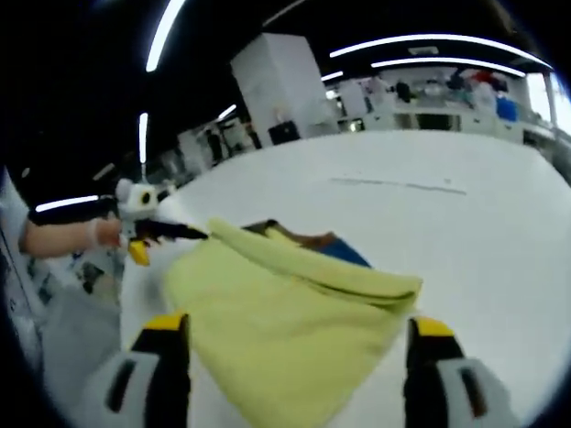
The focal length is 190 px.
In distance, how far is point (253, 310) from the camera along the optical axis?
188 mm

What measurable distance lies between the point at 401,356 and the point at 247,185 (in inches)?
25.09

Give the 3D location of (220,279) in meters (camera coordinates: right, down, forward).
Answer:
(-0.095, 0.092, 0.255)

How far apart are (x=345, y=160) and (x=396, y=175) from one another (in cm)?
20.5

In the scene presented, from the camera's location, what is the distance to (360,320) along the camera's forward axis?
13.0 cm

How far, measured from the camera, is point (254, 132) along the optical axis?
315.3 centimetres

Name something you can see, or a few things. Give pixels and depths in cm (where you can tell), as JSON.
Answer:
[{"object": "bare table", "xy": [488, 230]}, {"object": "yellow garment", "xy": [286, 312], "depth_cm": 17.1}]

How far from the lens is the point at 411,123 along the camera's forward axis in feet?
6.80

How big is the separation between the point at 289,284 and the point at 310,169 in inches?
17.24

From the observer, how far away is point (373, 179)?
37.3 centimetres

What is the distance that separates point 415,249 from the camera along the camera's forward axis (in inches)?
7.20

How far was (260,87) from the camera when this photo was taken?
2.51 meters

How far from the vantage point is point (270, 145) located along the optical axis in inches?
119.02

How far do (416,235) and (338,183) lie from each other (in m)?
0.23

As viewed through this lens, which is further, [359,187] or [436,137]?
[436,137]

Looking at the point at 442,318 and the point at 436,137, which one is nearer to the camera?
the point at 442,318

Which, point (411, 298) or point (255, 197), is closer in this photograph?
point (411, 298)

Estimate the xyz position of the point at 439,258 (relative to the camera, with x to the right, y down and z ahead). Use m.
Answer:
(0.168, 0.046, 0.156)
